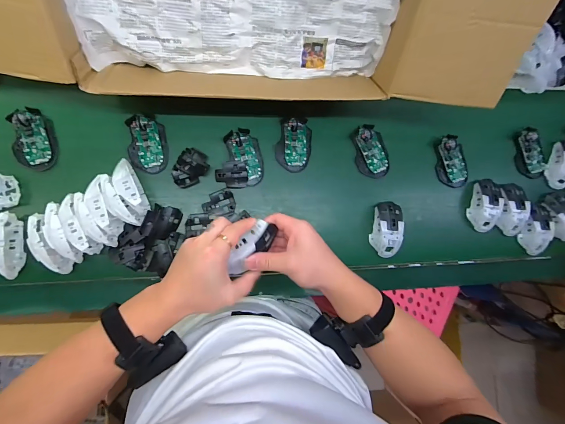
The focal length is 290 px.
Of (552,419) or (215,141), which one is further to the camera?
(552,419)

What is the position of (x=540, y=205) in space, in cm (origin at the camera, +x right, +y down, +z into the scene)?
(58.9, -1.5, 71.4)

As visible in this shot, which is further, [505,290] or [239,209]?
[505,290]

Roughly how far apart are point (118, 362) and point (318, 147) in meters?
0.510

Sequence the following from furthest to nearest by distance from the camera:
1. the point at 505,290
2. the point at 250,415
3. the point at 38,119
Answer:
the point at 505,290 > the point at 38,119 > the point at 250,415

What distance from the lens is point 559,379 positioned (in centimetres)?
124.4

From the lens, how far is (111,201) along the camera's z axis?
0.492 meters

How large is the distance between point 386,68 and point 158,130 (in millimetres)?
431

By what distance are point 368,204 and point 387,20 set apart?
13.18 inches

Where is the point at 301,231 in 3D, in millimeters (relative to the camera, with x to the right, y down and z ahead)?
(24, 25, 385)

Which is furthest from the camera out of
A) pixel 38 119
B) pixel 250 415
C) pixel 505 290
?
pixel 505 290

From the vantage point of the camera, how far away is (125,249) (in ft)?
1.726

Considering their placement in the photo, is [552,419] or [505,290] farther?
[552,419]

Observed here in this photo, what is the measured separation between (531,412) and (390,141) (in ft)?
4.764

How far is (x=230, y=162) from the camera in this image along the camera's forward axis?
1.927 feet

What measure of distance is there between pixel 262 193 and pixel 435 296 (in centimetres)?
71.3

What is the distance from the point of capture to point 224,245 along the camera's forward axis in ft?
1.142

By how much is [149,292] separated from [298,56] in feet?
1.482

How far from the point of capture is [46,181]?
549 millimetres

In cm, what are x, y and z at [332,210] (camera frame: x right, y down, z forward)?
(10.5, -0.3, 63.8)

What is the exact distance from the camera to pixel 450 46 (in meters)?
0.471

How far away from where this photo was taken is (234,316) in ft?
1.322

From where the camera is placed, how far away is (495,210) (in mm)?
667
